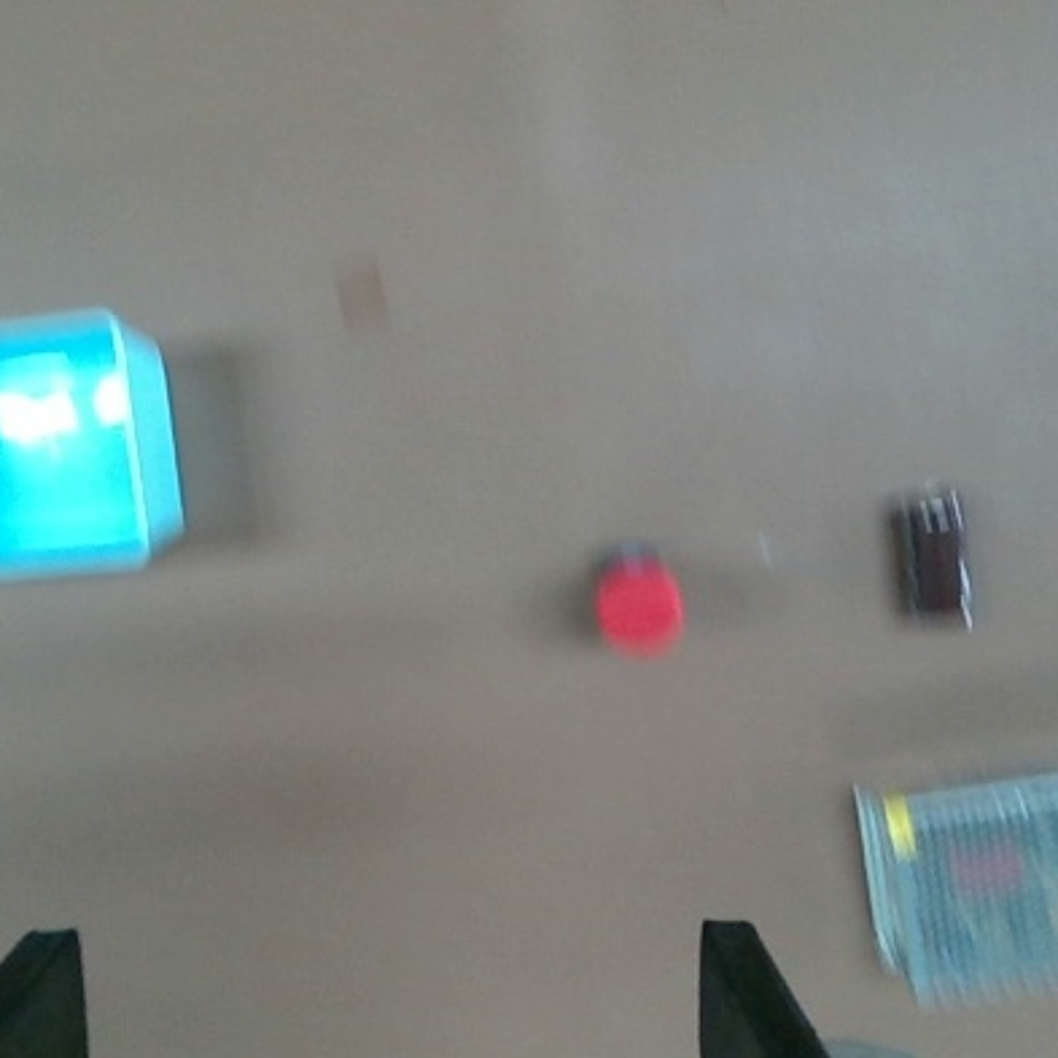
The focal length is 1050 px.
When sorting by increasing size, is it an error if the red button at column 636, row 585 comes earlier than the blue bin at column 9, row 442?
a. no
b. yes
a
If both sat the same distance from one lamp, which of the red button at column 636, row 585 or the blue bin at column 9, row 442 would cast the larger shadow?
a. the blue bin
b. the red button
a
